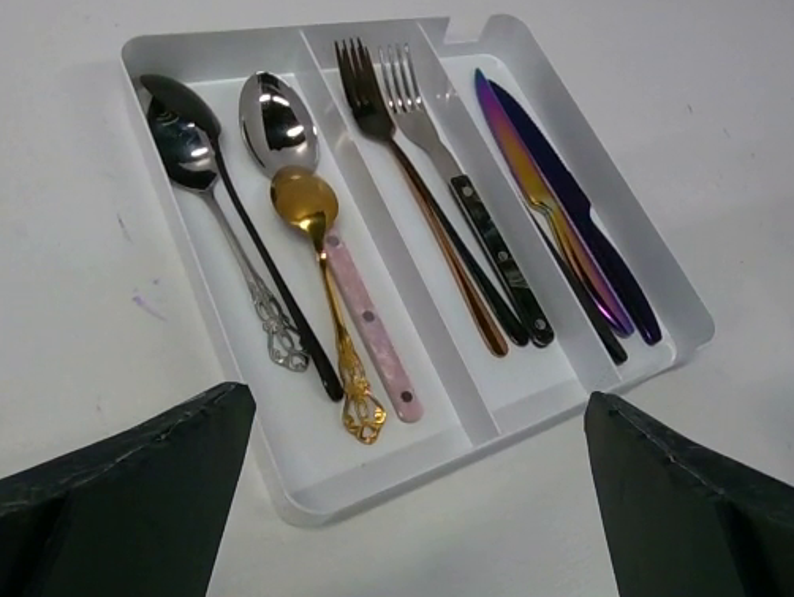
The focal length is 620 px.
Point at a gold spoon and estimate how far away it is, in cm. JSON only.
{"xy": [304, 198], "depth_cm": 32.9}
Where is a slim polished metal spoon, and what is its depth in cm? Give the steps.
Position in the image: (184, 148)
Endpoints: (165, 108), (286, 368)
Span in pixels = √((286 − 165)² + (368 − 108)²) = 287 px
Actual span ≈ 15.0 cm
Distance = focal length × actual span ÷ span in pixels = 620 × 15.0 ÷ 287 = 32.4 cm
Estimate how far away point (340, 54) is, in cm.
37.0
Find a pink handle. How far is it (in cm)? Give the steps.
Position in the image: (370, 328)
Endpoints: (327, 237), (414, 420)
Span in pixels = √((414 − 327)² + (420 − 237)²) = 203 px
Actual span ≈ 10.8 cm
Distance = focal length × actual span ÷ span in pixels = 620 × 10.8 ÷ 203 = 33.0 cm
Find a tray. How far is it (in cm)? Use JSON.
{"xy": [483, 401], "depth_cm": 31.6}
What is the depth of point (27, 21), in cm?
34.0
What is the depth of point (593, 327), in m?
0.366
